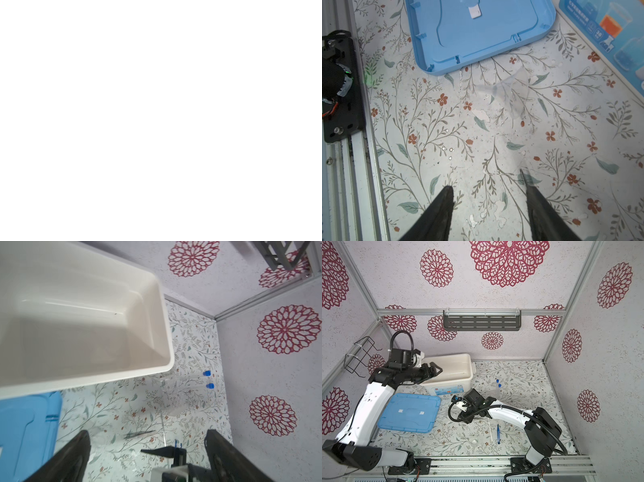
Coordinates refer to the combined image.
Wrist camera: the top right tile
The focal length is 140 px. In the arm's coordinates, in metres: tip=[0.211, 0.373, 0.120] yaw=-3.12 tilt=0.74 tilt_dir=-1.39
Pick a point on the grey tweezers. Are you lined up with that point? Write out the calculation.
Grey tweezers: pixel (522, 175)
Going straight down, the gripper lands at: (499, 174)
Gap right in the image ~ 0.031 m
Gap up in the image ~ 0.000 m
Image right, in the arm's axes = (cos(yaw), sin(yaw)) = (cos(-3.12), sin(-3.12)) = (-1.000, -0.022)
Image up, in the arm's axes = (-sin(yaw), cos(yaw)) = (0.022, -1.000)
Move = gap right * image right + gap up * image up = 0.031 * (-1.000, -0.022) + 0.000 * (0.022, -1.000) = (-0.031, -0.001) m
Goal = tip + move = (0.211, 0.373) + (-0.031, -0.001) = (0.180, 0.372) m
Length of the move = sqrt((-0.031)**2 + (-0.001)**2) = 0.031 m
Lined up (within 0.02 m)? 0.031 >= 0.02, so no
